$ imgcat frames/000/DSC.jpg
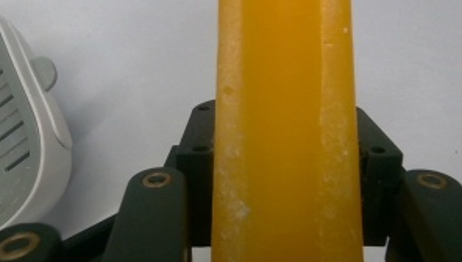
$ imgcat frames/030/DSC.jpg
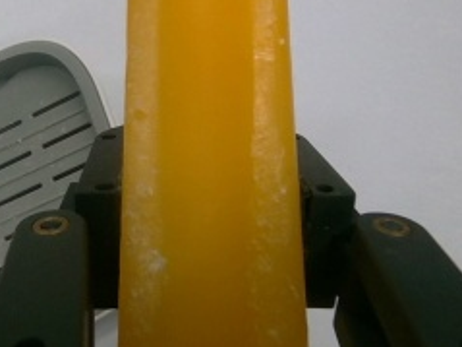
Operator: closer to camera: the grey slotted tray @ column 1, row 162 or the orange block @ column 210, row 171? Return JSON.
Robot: {"answer": "orange block"}
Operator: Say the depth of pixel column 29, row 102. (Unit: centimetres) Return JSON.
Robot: {"answer_cm": 18.5}
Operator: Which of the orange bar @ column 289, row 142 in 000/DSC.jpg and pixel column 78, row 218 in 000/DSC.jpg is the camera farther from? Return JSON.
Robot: {"answer": "pixel column 78, row 218 in 000/DSC.jpg"}
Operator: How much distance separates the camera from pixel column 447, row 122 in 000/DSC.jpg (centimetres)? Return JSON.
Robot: {"answer_cm": 19.9}
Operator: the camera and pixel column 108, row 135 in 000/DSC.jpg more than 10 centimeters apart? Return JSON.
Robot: {"answer": true}
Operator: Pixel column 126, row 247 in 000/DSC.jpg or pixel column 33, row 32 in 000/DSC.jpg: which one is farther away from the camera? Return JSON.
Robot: {"answer": "pixel column 33, row 32 in 000/DSC.jpg"}
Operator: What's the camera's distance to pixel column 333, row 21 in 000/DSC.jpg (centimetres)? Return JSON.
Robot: {"answer_cm": 7.8}
